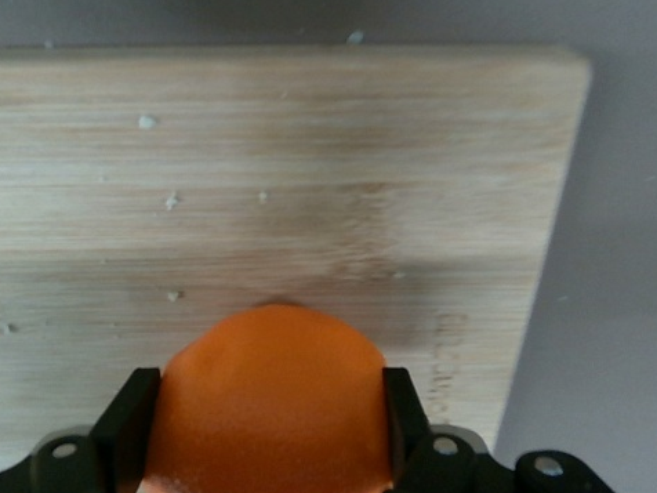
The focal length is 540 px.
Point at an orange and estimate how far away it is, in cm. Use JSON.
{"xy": [269, 423], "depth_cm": 12.4}
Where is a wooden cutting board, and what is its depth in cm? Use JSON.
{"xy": [71, 209], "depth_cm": 15.2}
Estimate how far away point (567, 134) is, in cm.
14.2
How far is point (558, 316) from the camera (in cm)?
19.4
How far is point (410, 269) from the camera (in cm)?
16.3
